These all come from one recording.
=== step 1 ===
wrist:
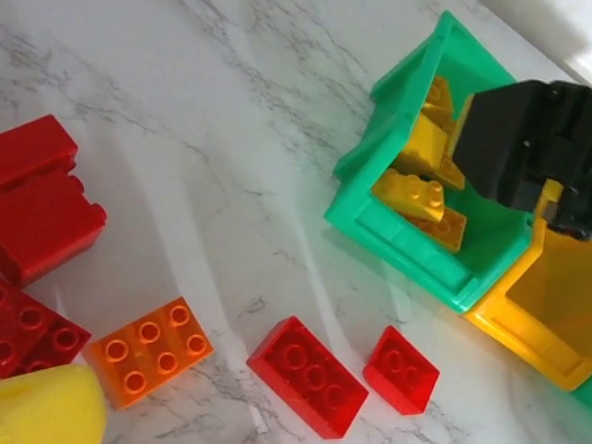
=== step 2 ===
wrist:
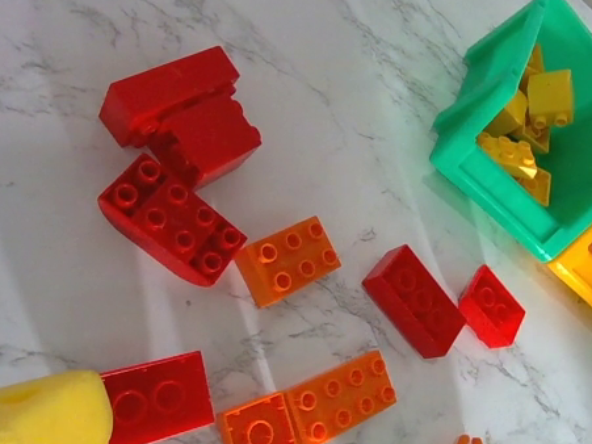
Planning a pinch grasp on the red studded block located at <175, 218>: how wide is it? Roughly 3.5 cm.
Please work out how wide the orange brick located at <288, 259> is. Roughly 3.1 cm.
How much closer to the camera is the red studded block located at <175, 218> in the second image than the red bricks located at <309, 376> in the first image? 4.1 cm.
